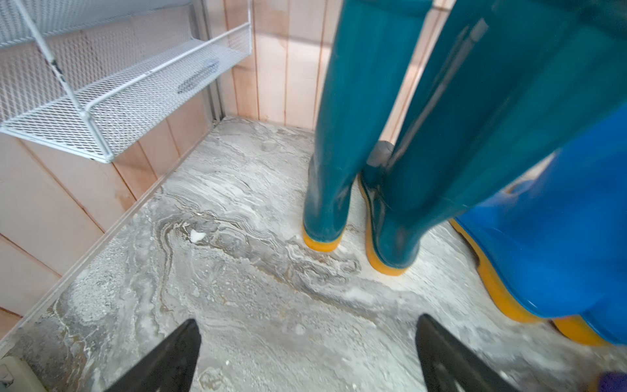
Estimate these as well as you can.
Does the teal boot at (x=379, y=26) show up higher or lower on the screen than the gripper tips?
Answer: higher
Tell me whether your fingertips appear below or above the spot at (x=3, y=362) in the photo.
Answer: above
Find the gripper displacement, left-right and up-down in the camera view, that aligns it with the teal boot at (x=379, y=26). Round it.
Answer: right by 4 cm, up by 11 cm
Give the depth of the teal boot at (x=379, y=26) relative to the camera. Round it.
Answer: approx. 11 cm
